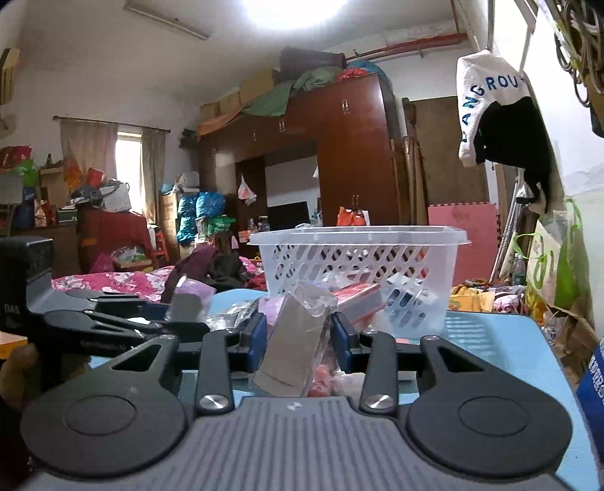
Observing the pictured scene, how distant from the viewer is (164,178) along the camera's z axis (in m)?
3.654

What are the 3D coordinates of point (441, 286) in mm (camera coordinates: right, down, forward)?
(158, 37, 284)

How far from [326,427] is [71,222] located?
3242 millimetres

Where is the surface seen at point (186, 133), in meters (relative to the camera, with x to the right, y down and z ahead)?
(-1.723, -1.835, 3.812)

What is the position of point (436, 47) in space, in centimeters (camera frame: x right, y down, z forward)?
(154.2, -229.8, 225.5)

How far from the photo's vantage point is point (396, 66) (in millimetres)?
2584

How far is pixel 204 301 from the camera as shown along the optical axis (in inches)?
9.16

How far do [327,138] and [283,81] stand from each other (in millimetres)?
1044

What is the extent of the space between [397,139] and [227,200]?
7.171 feet

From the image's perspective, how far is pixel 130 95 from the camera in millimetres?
3025

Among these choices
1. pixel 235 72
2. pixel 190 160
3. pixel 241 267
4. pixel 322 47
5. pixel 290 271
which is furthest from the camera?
pixel 190 160

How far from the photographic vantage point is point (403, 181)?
245.9 cm

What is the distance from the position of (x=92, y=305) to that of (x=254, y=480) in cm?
23.8

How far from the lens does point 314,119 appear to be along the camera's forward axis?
8.727 feet

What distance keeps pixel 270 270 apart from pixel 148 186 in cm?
383.7

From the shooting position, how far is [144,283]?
5.195ft

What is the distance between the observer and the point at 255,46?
107.84 inches

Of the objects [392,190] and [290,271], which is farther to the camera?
[392,190]

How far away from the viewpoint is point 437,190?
254.7cm

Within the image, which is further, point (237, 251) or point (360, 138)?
point (237, 251)

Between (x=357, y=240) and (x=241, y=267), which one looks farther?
(x=241, y=267)

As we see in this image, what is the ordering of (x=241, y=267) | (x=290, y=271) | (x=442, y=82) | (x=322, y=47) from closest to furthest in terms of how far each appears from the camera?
(x=290, y=271)
(x=241, y=267)
(x=442, y=82)
(x=322, y=47)

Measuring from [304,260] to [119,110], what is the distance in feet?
13.473
